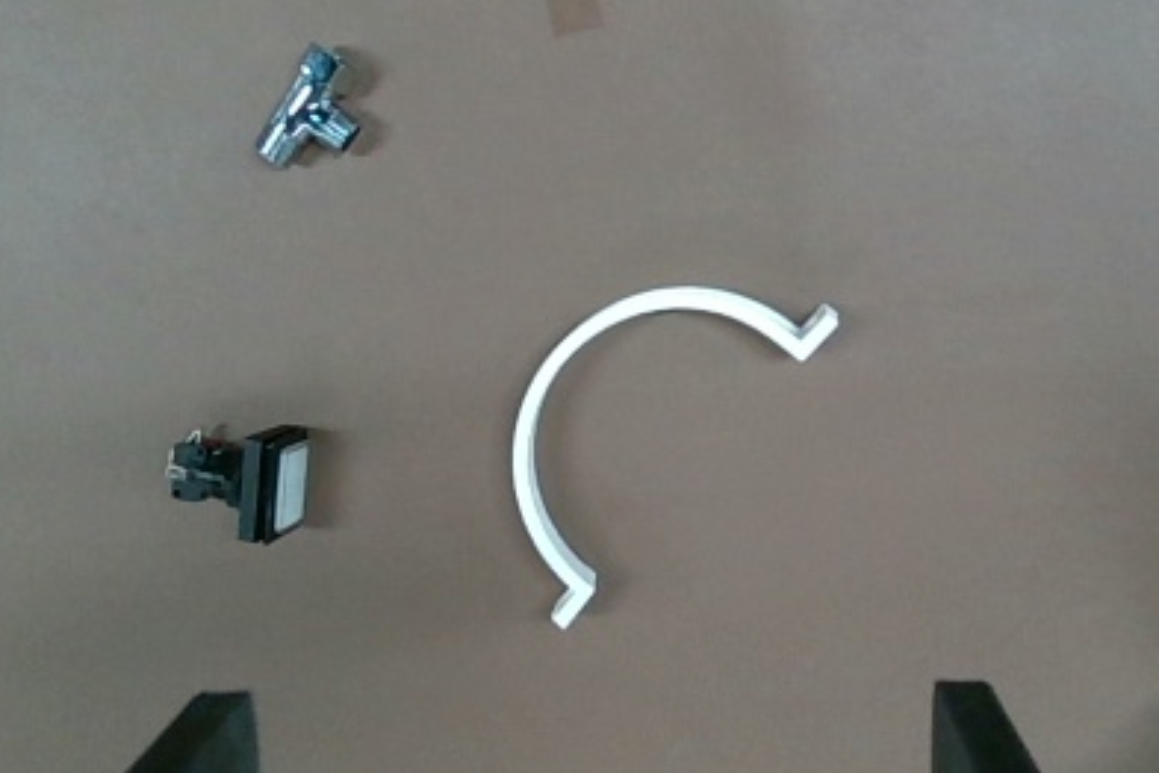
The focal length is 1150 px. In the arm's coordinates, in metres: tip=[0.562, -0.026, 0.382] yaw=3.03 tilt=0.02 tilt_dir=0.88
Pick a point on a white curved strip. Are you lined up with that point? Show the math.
White curved strip: at (561, 361)
Going straight down, the gripper lands at: (661, 324)
Gap right in the picture ≈ -0.047 m
Gap up in the picture ≈ -0.015 m
Picture right, in the arm's axes = (cos(yaw), sin(yaw)) = (cos(3.03), sin(3.03)) = (-0.994, 0.111)
Picture up, in the arm's axes = (-sin(yaw), cos(yaw)) = (-0.111, -0.994)
Move = gap right * picture right + gap up * picture up = -0.047 * (-0.994, 0.111) + (-0.015) * (-0.111, -0.994) = (0.048, 0.010) m
Target = tip + move = (0.562, -0.026) + (0.048, 0.010) = (0.610, -0.016) m
Length of the move = sqrt(0.048^2 + 0.010^2) = 0.049 m
Lined up (within 0.02 m)? 0.049 >= 0.02, so no
